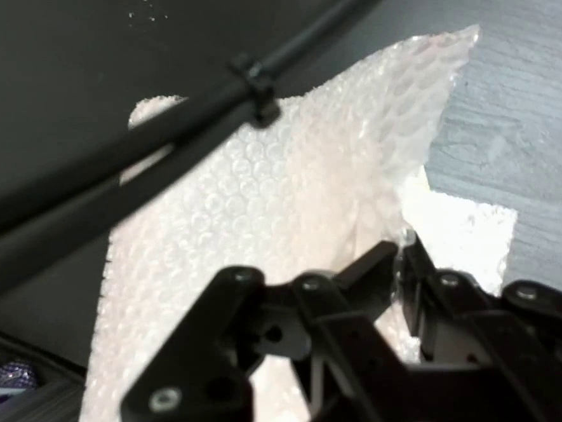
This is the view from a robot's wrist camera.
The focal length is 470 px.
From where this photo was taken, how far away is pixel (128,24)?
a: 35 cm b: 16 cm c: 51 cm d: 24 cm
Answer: a: 35 cm
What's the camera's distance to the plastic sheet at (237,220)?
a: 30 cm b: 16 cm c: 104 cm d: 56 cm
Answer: a: 30 cm
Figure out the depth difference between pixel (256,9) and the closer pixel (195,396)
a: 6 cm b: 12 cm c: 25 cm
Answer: c: 25 cm
